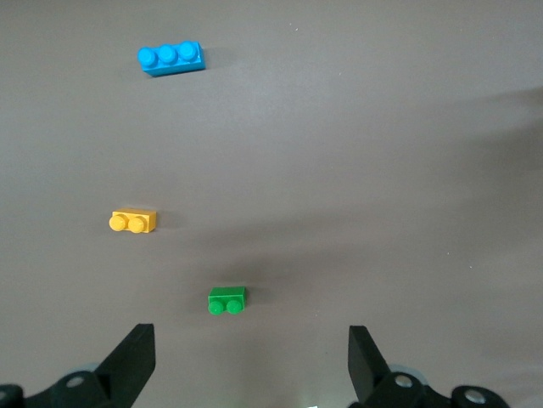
Suppose a tracker confused the two and placed the yellow brick at (134,220) at the green brick at (227,300)'s location. In the image, is its error toward the left or right? -> right
After mirroring the image horizontally, which of the two has the larger x coordinate, the yellow brick at (134,220) or the green brick at (227,300)? -> the yellow brick
